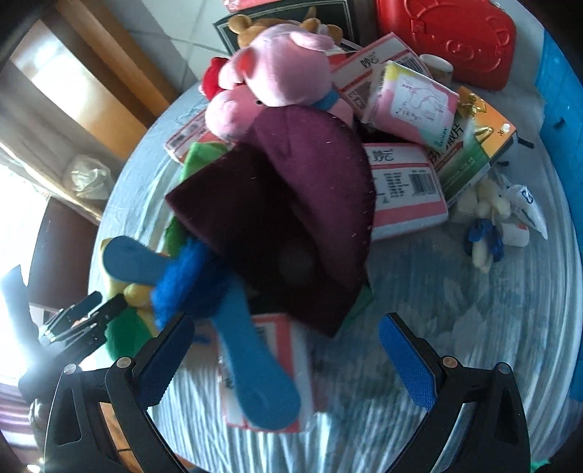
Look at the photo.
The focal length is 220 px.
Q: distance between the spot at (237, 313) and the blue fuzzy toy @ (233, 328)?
1.3cm.

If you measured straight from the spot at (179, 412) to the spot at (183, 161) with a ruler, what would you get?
38.8cm.

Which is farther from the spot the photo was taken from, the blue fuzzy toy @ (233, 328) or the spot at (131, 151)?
The spot at (131, 151).

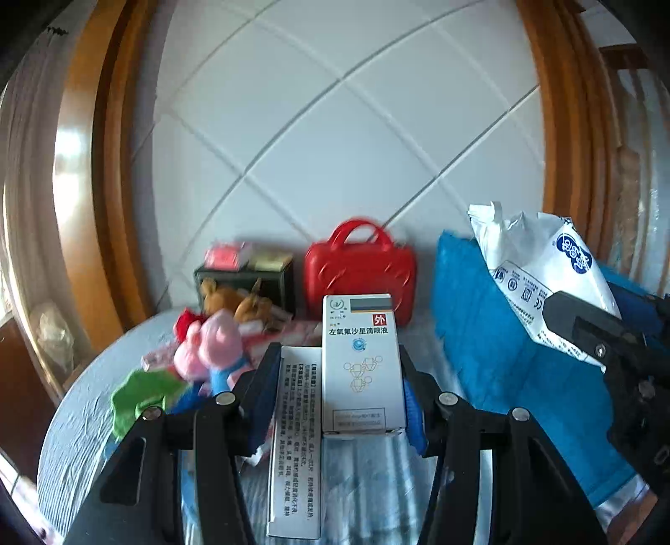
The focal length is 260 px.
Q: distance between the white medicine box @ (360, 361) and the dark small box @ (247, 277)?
58.3cm.

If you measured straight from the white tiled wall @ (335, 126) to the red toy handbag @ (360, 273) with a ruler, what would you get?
42.3cm.

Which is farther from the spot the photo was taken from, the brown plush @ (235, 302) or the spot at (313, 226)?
The spot at (313, 226).

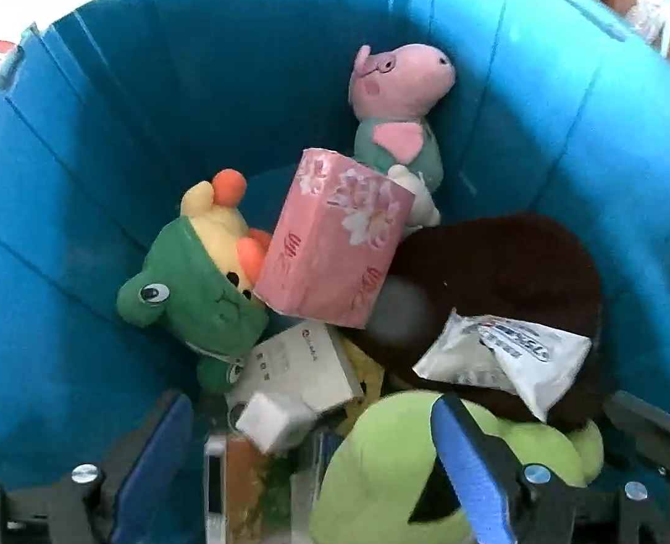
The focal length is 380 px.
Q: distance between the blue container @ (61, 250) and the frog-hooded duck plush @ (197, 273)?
9.5cm.

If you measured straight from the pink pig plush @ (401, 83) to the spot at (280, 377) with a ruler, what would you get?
28.6cm.

